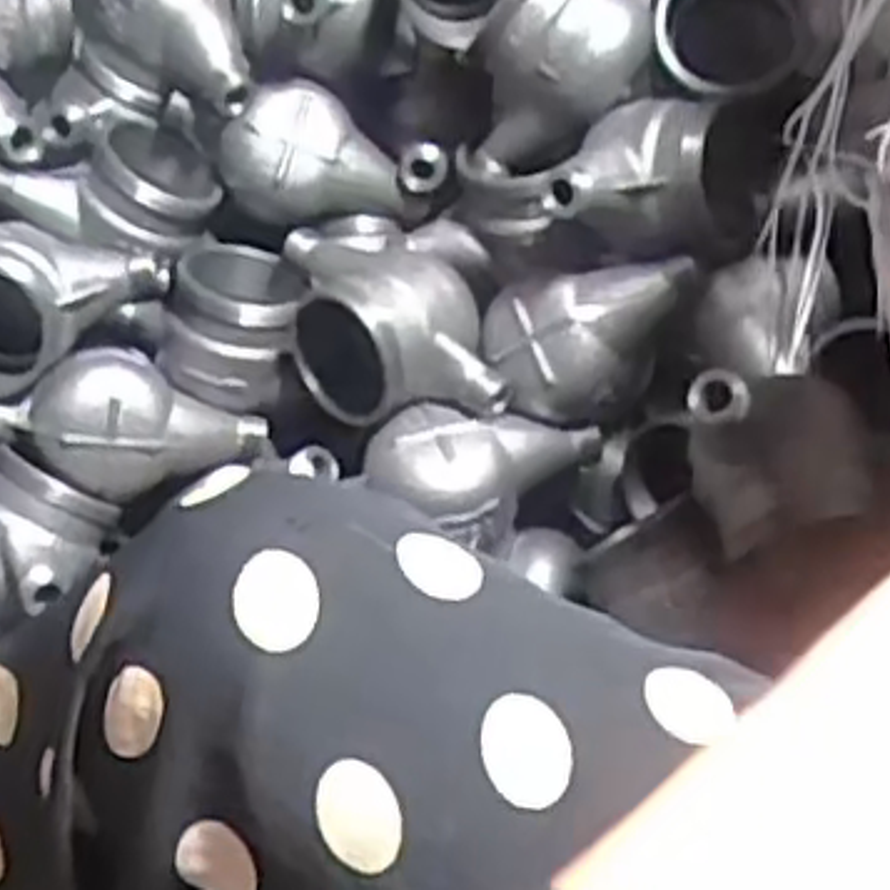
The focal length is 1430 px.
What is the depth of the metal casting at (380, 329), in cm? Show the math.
Opposite edges: (290, 329), (480, 329)
Actual size ≈ 10.5 cm
Size in the image = 480 − 290 = 190 px
Depth = focal length × actual size ÷ size in the image = 1430 × 10.5 ÷ 190 = 79.0 cm
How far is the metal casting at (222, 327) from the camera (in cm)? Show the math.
Opposite edges: (252, 247), (211, 405)
Actual size ≈ 9.5 cm
Size in the image = √((252 − 211)² + (405 − 247)²) = 163 px
Depth = focal length × actual size ÷ size in the image = 1430 × 9.5 ÷ 163 = 83.3 cm
